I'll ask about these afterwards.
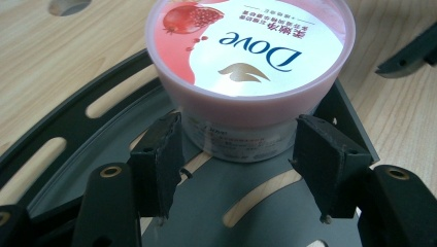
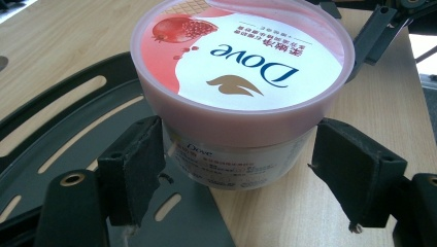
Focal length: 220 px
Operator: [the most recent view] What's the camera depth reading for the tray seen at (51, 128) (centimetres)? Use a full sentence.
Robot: From where the picture was taken, the tray seen at (51, 128) is about 22.2 cm away.
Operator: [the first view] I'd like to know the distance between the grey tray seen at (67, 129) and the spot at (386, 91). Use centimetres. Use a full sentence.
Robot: The 3D distance between the grey tray seen at (67, 129) and the spot at (386, 91) comes to 22.3 cm.
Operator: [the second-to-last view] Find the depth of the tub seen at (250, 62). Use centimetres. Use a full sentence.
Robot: Seen from the camera, the tub seen at (250, 62) lies at a depth of 9.2 cm.
